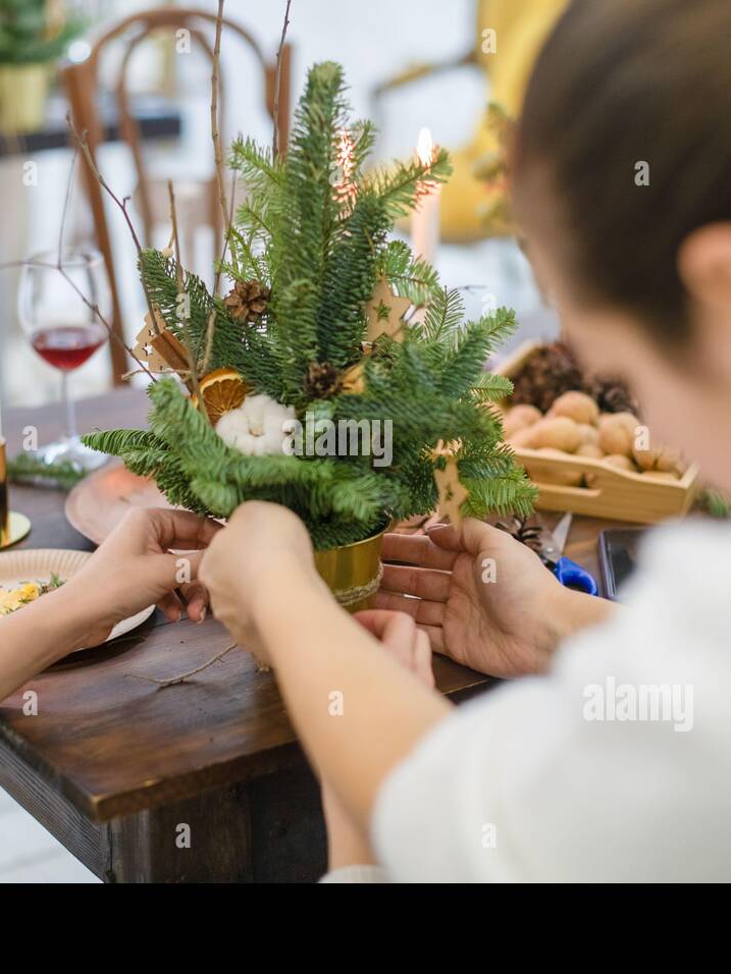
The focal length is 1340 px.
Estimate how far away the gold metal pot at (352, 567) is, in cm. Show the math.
Edges: (353, 543), (352, 611)
True size ≈ 5.1 cm
Size in pixels = √((353 − 352)² + (611 − 543)²) = 68 px
Distance = focal length × true size / size in pixels = 1340 × 5.1 / 68 = 100.5 cm
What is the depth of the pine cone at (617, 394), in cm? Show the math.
Edges: (590, 393), (631, 393)
True size ≈ 4.7 cm
Size in pixels = 631 − 590 = 41 px
Distance = focal length × true size / size in pixels = 1340 × 4.7 / 41 = 153.6 cm
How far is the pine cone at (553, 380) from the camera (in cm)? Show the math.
Edges: (510, 401), (581, 366)
True size ≈ 9.2 cm
Size in pixels = √((581 − 510)² + (401 − 366)²) = 79 px
Distance = focal length × true size / size in pixels = 1340 × 9.2 / 79 = 156.1 cm
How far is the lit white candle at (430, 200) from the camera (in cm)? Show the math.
Edges: (425, 128), (425, 261)
True size ≈ 13.9 cm
Size in pixels = 261 − 128 = 133 px
Distance = focal length × true size / size in pixels = 1340 × 13.9 / 133 = 140.0 cm
